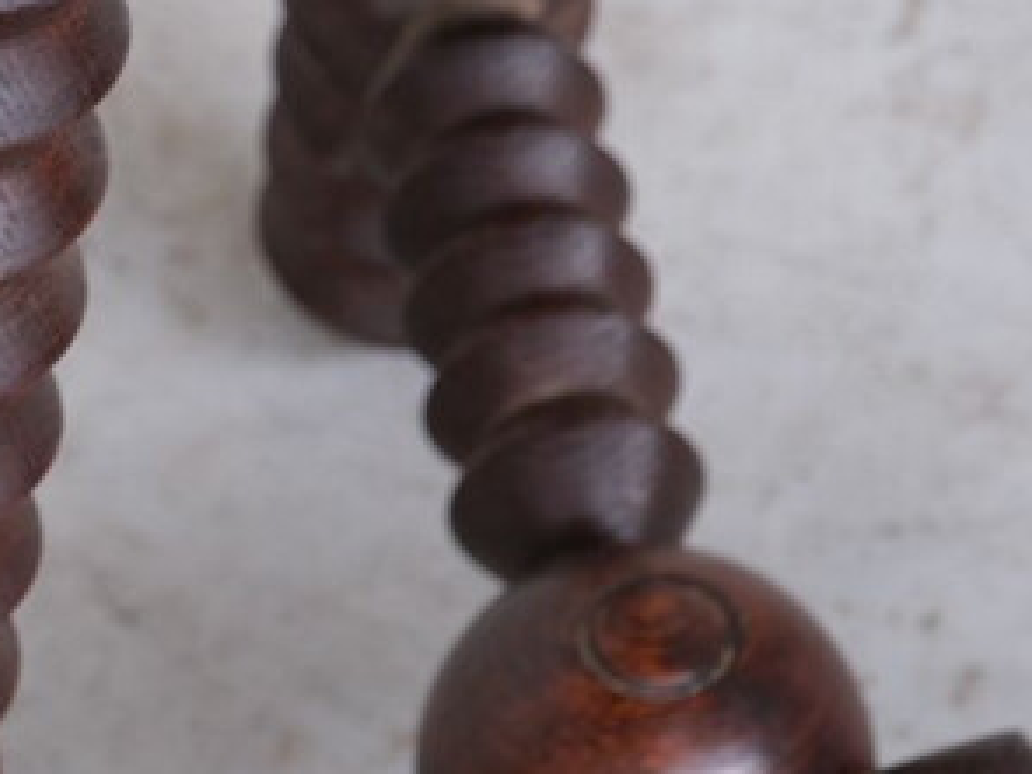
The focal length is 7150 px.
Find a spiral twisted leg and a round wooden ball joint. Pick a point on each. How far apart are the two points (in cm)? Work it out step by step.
Spiral twisted leg: pixel (529, 302), depth ≈ 125.9 cm
Round wooden ball joint: pixel (652, 768), depth ≈ 117.9 cm
Gap across the image ≈ 7.1 cm
Depth gap = 125.9 − 117.9 = 8.0 cm
Distance = √(gap across the image² + depth gap²) = √(7.1² + 8.0²) = 10.7 cm
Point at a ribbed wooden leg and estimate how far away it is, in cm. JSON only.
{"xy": [372, 19], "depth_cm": 130.0}
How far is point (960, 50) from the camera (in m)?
1.42
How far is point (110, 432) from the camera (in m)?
1.35
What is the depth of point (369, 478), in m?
1.35
